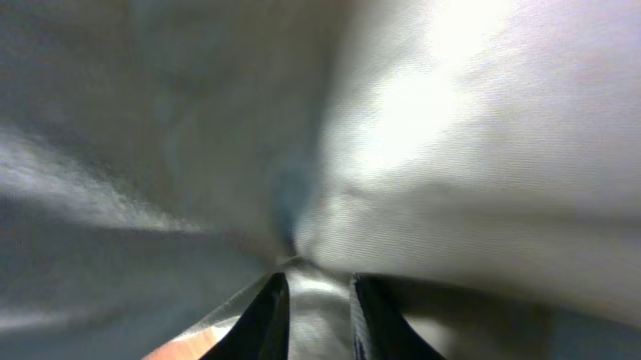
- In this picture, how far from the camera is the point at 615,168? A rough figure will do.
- It's 6 centimeters away.
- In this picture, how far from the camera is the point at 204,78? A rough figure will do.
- It's 10 centimeters away.
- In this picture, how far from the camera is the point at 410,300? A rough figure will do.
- It's 9 centimeters away.
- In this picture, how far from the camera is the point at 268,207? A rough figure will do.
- It's 11 centimeters away.
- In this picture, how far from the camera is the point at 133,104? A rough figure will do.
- It's 11 centimeters away.
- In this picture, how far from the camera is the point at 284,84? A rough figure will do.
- It's 9 centimeters away.
